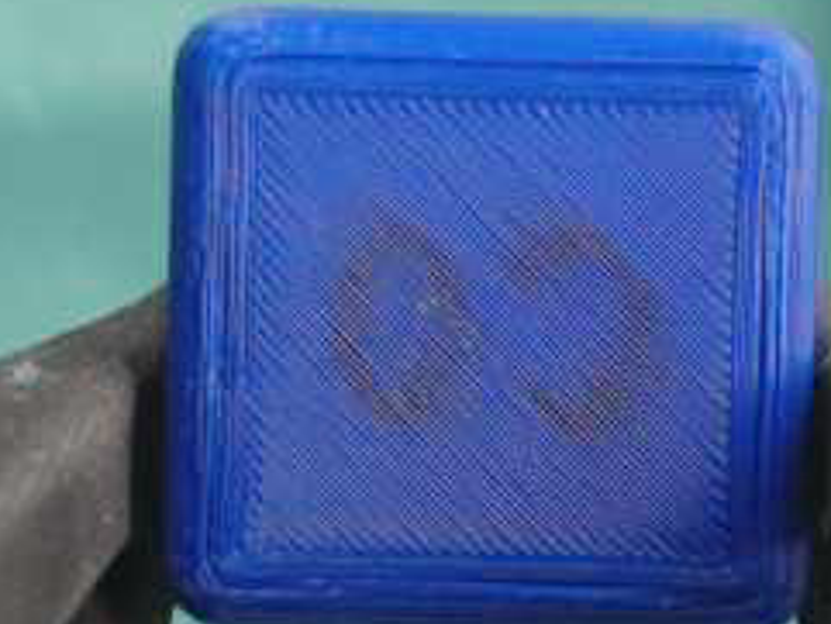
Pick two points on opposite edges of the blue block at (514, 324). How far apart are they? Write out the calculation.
Physical size ≈ 4.2 cm
Opposite edges: (173, 315), (811, 333)
Size in the image = √((811 − 173)² + (333 − 315)²) = 638 px
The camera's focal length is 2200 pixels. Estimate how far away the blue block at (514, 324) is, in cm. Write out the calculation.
Depth = focal length × physical size ÷ size in the image = 2200 × 4.2 ÷ 638 = 14.5 cm
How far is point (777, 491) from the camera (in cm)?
14.2
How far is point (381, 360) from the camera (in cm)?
14.3
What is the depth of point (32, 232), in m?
0.404
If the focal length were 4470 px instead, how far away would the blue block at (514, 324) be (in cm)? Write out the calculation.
Depth = focal length × physical size ÷ size in the image = 4470 × 4.2 ÷ 638 = 29.4 cm
